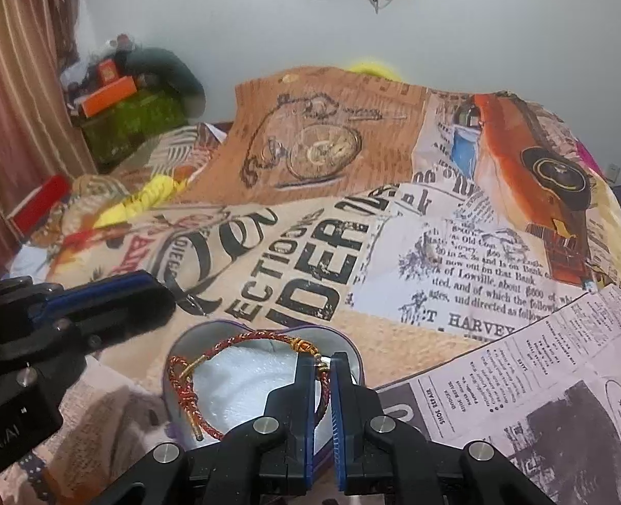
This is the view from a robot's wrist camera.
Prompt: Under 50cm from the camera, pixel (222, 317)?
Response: Yep

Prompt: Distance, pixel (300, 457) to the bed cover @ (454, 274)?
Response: 19cm

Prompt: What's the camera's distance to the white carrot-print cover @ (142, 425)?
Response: Not in view

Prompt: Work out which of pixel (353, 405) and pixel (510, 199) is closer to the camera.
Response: Pixel (353, 405)

